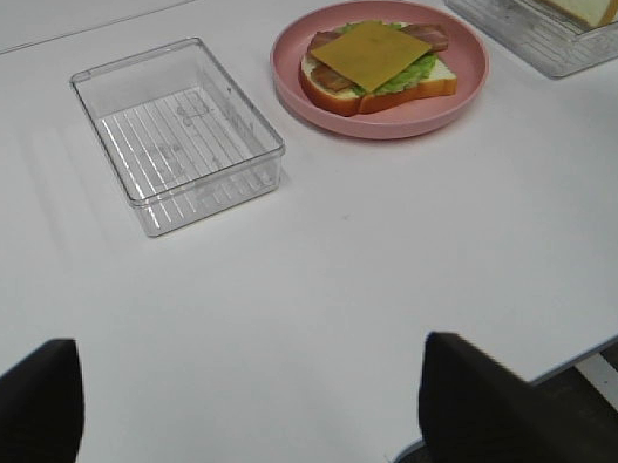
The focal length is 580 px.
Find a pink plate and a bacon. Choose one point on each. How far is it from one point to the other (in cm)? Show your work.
Pink plate: pixel (416, 117), depth ≈ 54.4 cm
Bacon: pixel (432, 33), depth ≈ 58.8 cm
Offset in the image plane ≈ 9.7 cm
Depth offset = 58.8 - 54.4 = 4.4 cm
Total distance = sqrt(offset in the image plane^2 + depth offset^2) = sqrt(9.7^2 + 4.4^2) = 10.7 cm
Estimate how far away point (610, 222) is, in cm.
45.9
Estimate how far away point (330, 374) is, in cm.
38.6
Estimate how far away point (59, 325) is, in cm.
42.2
